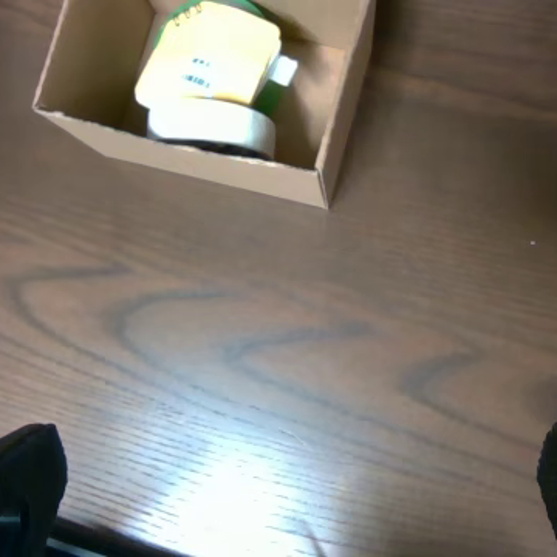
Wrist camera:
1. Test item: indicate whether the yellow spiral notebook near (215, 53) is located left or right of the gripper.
left
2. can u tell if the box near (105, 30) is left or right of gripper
left
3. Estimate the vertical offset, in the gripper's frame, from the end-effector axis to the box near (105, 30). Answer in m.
up 0.08 m
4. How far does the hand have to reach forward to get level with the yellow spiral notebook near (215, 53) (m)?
around 0.26 m
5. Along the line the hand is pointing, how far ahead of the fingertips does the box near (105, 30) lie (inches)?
around 13 in
